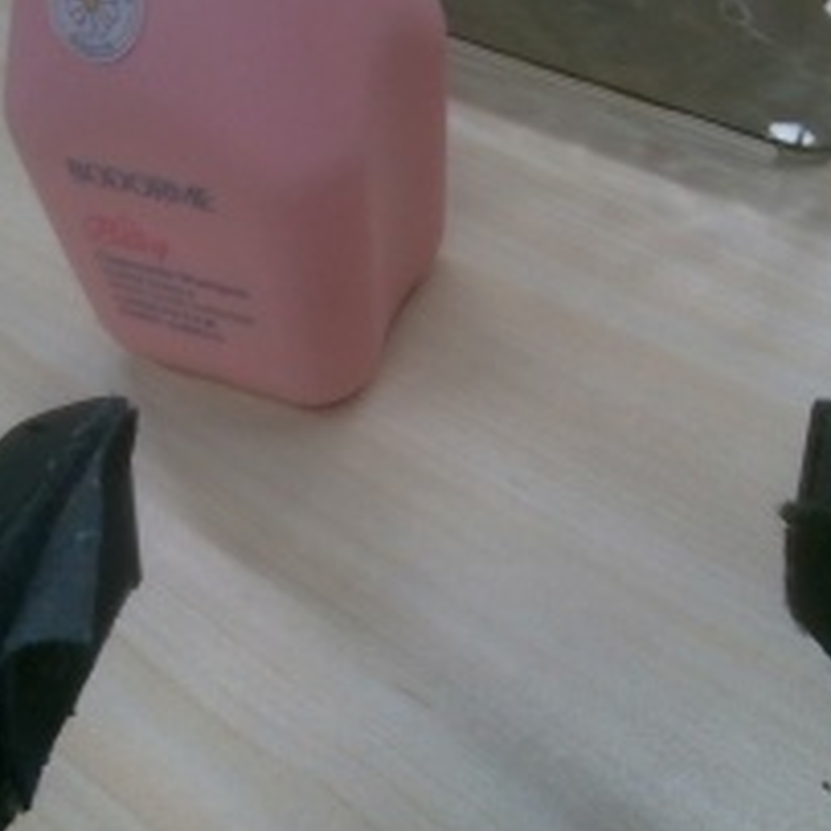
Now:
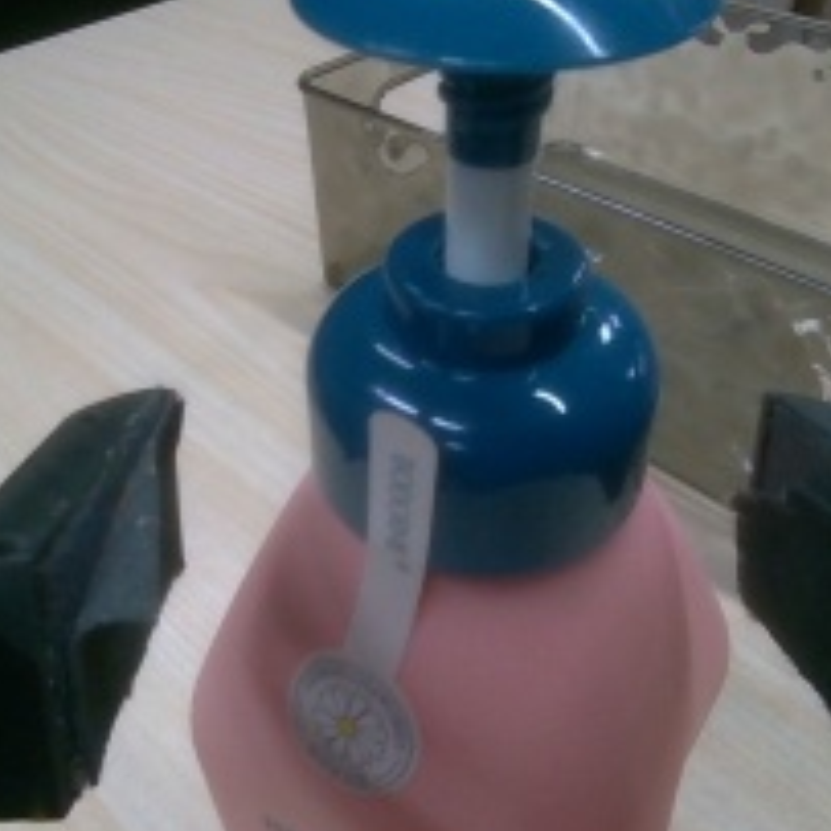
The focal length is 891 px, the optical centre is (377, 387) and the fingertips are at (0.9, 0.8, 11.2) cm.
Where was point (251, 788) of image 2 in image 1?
[52, 133]
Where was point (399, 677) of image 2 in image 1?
out of view
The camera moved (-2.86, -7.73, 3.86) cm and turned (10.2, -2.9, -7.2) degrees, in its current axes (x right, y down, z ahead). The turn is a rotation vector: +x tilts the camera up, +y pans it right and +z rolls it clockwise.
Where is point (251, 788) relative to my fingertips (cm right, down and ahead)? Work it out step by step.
Same point in image 1: (52, 133)
Lens distortion: small
Without the rotation = (52, 133) rotated by (-10.2, 2.9, 7.2) degrees = (136, 267)
Shift in y = 267 - 788 = -521 px
Pixels from centre = 267 - 387 = -120 px
Depth = (focal length · move down - pixels from centre · move ahead) / shift = (891 · (-7.73) - (-120) · 3.86) / (-521) = (-6887.43 - (-463.2)) / (-521) = -6424.23 / (-521) = 12.3 cm
Right of the camera = (x - centre x) · depth / focal length = (251 - 377) · 12.3 / 891 = -1.7 cm
Down from the camera = (y - centre y) · depth / focal length = (788 - 387) · 12.3 / 891 = 5.5 cm
From the fingertips = (right, down, depth) - fingertips = (-1.7, 5.5, 12.3) - (0.9, 0.8, 11.2) = (-2.6, 4.7, 1.1) cm
If I closed now, would that point be between the fingertips? no
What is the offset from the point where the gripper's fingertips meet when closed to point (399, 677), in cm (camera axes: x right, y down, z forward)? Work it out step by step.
Same point in image 1: out of view, so can't triangulate
Depth ≈ 9.8 cm
Right of the camera = (x - centre x) · depth / focal length = (399 - 377) · 9.8 / 891 = 0.2 cm
Down from the camera = (y - centre y) · depth / focal length = (677 - 387) · 9.8 / 891 = 3.2 cm
From the fingertips = (right, down, depth) - fingertips = (0.2, 3.2, 9.8) - (0.9, 0.8, 11.2) = (-0.7, 2.4, -1.4) cm
If I closed now, would that point be between the fingertips? no
